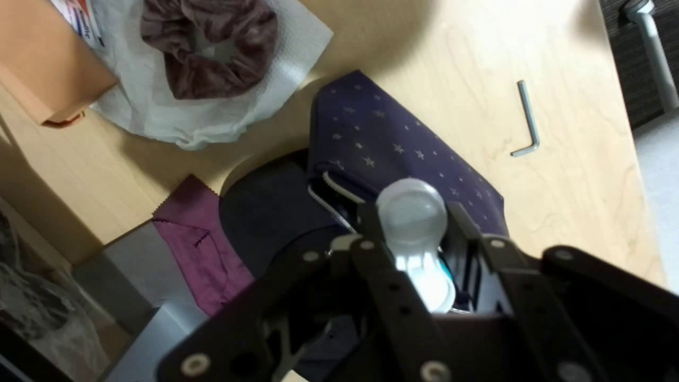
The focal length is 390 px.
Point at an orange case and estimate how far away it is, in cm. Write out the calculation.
Pixel: (48, 64)
Endpoints: (5, 88), (72, 29)
Size in the image = sqrt((72 - 5)^2 + (88 - 29)^2) = 89 px
True size ≈ 6.7 cm
Distance = focal length * true size / size in the image = 390 * 6.7 / 89 = 29.4 cm
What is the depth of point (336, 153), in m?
0.220
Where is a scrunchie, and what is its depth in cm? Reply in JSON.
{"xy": [211, 48], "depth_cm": 28.9}
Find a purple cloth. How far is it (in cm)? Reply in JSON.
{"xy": [204, 239], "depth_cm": 38.7}
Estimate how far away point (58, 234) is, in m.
0.427
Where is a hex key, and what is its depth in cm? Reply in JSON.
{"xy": [529, 119], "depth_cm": 30.3}
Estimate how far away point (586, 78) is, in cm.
28.6
